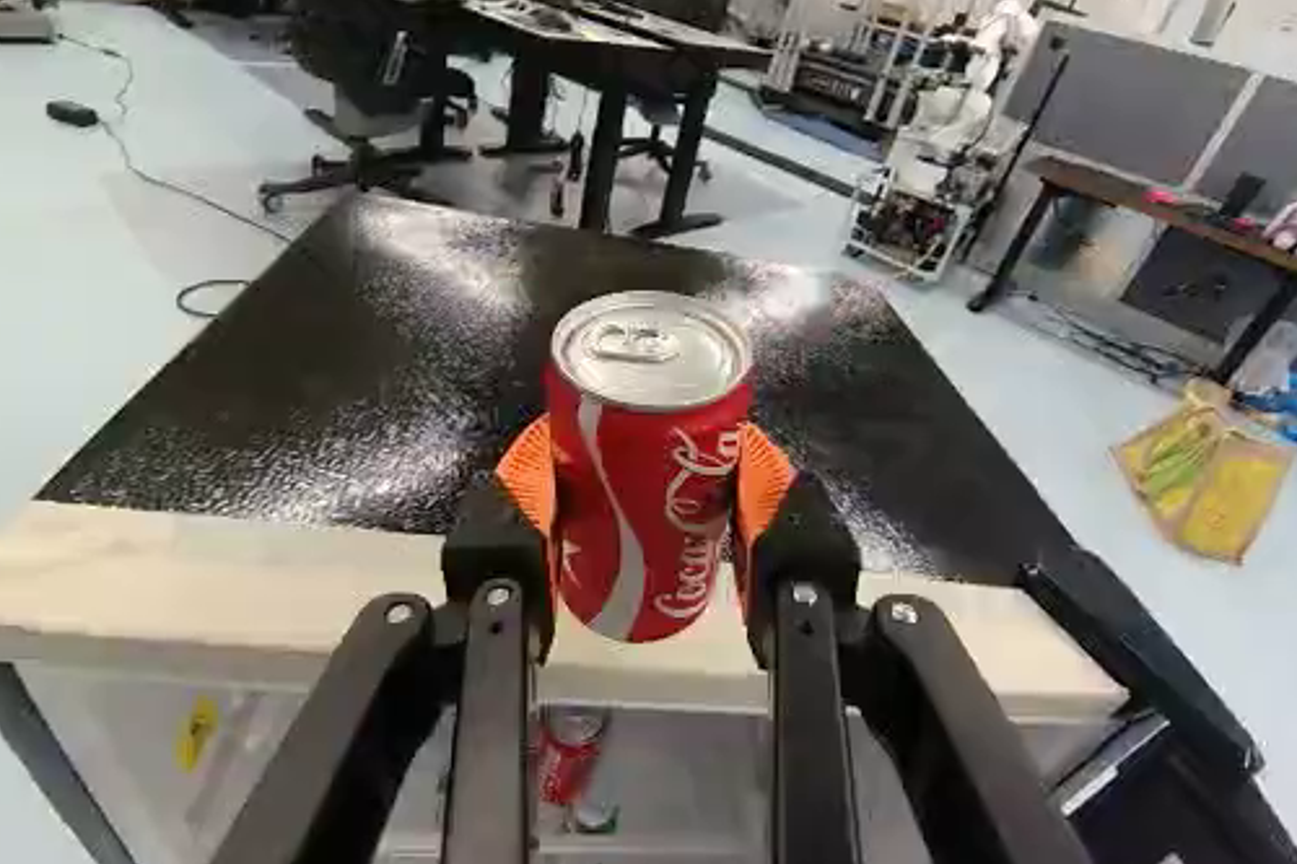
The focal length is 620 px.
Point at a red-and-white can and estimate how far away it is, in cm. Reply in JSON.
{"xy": [649, 372], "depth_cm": 17.4}
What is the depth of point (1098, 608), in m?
0.271
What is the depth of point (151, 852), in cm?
29.0
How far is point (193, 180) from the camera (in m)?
2.171
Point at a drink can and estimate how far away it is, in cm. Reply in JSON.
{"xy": [566, 751], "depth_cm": 48.3}
